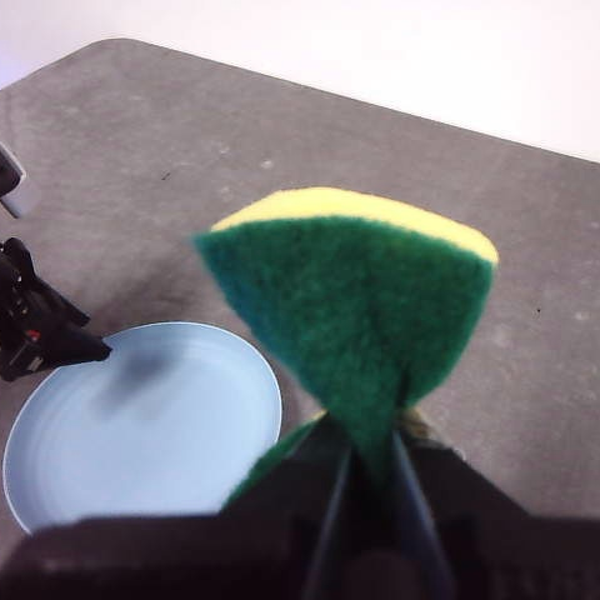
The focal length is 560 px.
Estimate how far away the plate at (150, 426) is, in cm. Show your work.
True size ≈ 20.7 cm
Edge pixels: (9, 436), (280, 408)
Apparent size = √((280 - 9)² + (436 - 408)²) = 272 px
Depth = focal length · true size / apparent size = 560 · 20.7 / 272 = 42.6 cm
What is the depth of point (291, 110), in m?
0.800
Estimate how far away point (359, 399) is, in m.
0.109
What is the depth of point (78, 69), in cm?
85.6
